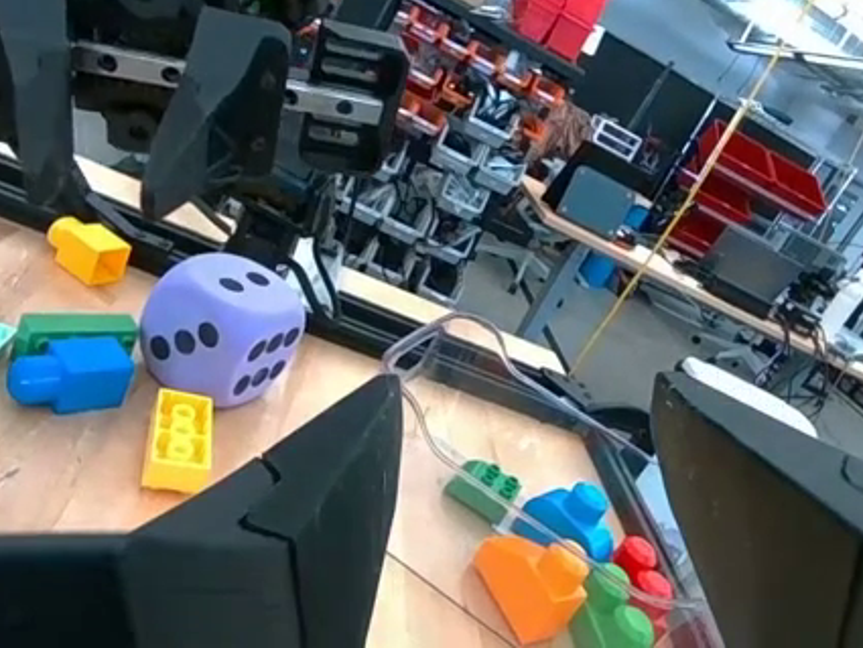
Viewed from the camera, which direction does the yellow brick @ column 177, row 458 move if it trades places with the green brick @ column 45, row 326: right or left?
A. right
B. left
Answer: B
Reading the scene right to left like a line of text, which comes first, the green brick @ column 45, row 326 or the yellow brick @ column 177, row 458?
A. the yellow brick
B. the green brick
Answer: A
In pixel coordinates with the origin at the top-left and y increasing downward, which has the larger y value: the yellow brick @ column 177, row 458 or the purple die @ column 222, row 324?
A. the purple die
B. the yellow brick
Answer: B
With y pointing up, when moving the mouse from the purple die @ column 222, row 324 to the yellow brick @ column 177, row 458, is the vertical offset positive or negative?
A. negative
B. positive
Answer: A
